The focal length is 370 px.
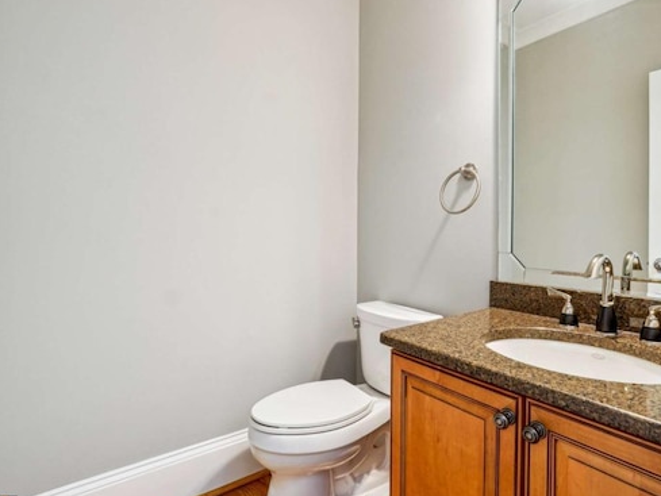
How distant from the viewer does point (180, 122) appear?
1.51 meters

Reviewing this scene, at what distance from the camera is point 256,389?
1751 millimetres

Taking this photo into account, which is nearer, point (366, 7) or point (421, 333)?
point (421, 333)

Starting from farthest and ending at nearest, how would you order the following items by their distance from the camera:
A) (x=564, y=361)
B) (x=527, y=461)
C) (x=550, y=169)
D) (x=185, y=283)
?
(x=185, y=283) → (x=550, y=169) → (x=564, y=361) → (x=527, y=461)

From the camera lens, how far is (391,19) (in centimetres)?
174

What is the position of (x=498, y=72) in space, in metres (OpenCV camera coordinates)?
(0.62, -0.64, 1.30)

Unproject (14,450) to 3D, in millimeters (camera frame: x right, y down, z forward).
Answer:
(-1002, 646, 1320)

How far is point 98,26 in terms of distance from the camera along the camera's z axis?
135cm

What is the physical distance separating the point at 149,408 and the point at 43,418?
31cm

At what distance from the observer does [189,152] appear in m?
1.53

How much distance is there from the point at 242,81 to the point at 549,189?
4.29 feet

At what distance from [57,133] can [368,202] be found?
4.15ft

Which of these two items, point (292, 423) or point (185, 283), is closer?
point (292, 423)

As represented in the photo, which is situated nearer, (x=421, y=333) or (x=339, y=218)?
(x=421, y=333)

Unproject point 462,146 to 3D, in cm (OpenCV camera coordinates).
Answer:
(53, -41, 143)

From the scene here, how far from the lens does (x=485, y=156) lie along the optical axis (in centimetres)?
136

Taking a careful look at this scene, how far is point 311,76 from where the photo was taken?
1.81 m

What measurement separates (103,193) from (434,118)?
1300 mm

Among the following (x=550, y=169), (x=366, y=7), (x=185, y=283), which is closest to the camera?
(x=550, y=169)

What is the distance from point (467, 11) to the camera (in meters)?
1.39

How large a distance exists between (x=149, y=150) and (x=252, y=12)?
0.76 metres

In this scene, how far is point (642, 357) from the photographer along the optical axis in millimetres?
817

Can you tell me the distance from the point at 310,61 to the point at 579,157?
128cm
